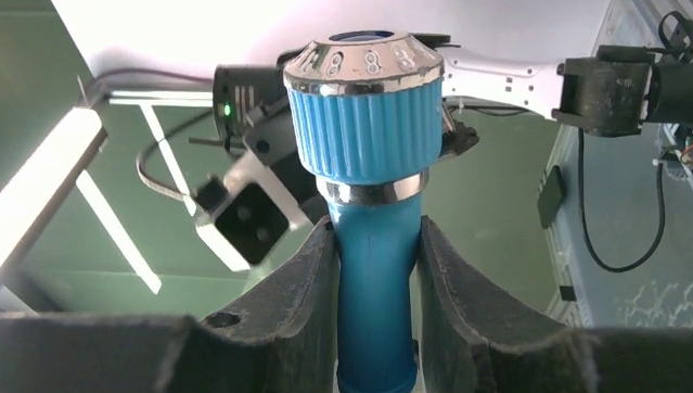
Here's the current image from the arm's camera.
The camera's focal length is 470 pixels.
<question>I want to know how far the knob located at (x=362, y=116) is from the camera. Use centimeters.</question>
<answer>9.9 cm or so.</answer>
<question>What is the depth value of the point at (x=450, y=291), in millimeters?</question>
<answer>87 mm from the camera.</answer>
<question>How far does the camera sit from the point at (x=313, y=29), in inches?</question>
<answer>I'd say 31.3 in.</answer>
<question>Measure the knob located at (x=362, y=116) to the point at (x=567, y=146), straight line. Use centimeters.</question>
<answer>Estimated: 87.6 cm.</answer>
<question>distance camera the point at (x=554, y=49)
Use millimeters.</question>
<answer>Somewhere near 761 mm.</answer>
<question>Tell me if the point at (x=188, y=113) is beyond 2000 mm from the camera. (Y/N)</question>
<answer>N</answer>
